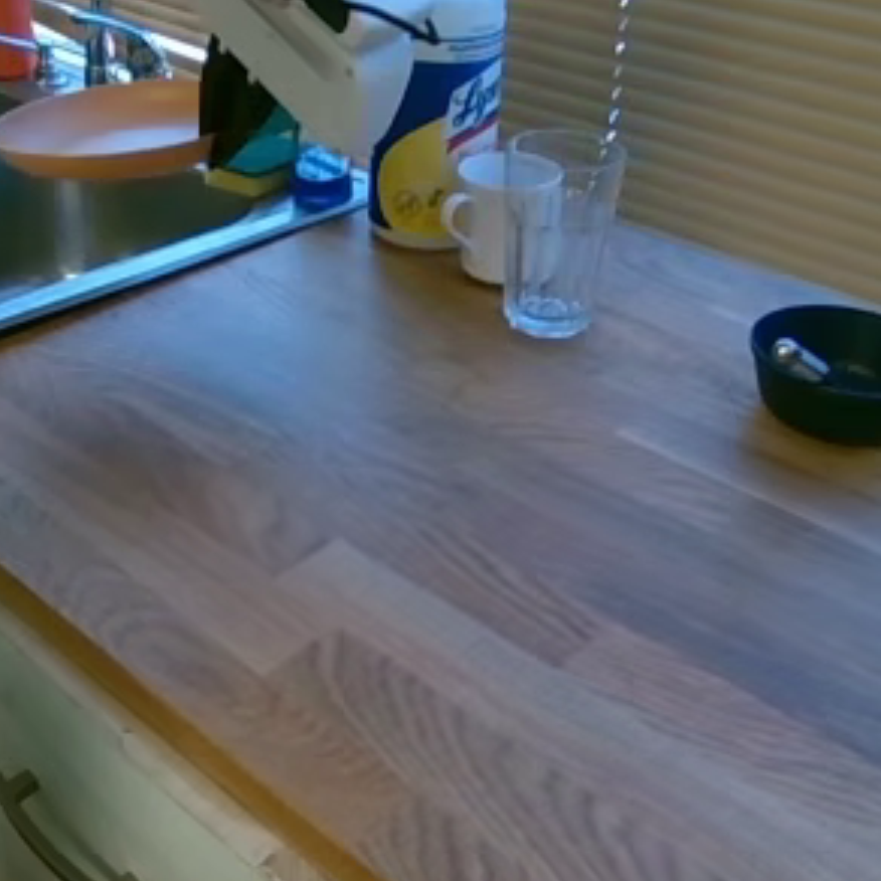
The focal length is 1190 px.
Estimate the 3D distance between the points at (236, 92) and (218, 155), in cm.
5.3
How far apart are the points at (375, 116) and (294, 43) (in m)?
0.063
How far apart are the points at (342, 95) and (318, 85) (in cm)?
1.9
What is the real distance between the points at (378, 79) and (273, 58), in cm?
7.7
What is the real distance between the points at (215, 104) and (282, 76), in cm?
7.9
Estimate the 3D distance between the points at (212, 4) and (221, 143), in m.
0.093
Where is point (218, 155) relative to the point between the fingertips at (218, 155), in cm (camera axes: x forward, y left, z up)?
-1.9, -0.2, -0.4
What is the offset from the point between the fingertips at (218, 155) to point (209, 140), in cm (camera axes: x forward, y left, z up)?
-2.0, 0.4, 0.5
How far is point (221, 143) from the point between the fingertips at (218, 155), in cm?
2.7
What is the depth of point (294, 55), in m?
0.674
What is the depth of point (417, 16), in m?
0.635
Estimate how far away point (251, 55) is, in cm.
69.9
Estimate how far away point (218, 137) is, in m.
0.766
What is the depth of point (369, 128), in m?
0.671
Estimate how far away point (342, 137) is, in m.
0.674
